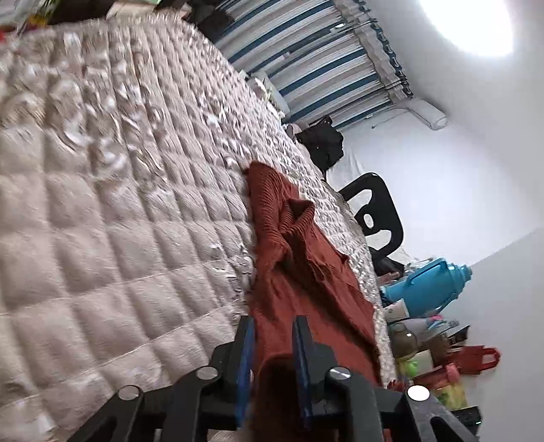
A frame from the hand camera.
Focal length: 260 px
Input: Who's farther from the camera here, the spot at (324,132) or the rust-red knit sweater?
Output: the spot at (324,132)
Input: Could you estimate how far the spot at (191,406) is from the camera?
Output: about 2.2 inches
Input: Is the quilted bed located at (76,226) less than 1.6 inches out from the lens? Answer yes or no.
Output: no
Input: How far is the spot at (270,139) from where the picture was taken?
Output: about 17.9 inches
